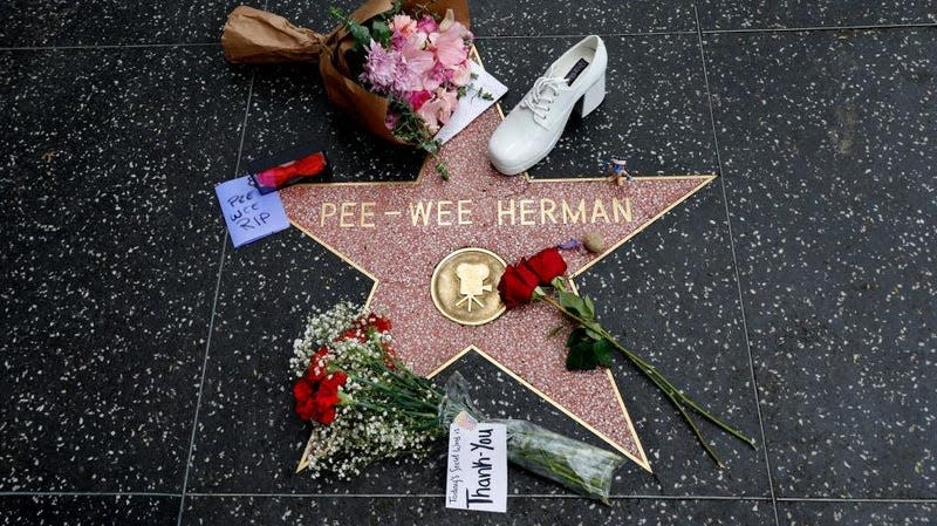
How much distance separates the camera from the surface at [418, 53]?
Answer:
I'd estimate 5.7 feet.
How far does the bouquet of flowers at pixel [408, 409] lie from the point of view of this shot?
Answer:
It's roughly 5.2 feet from the lens.
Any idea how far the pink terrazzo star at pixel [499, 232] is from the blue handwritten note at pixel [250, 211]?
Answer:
approx 1.5 feet
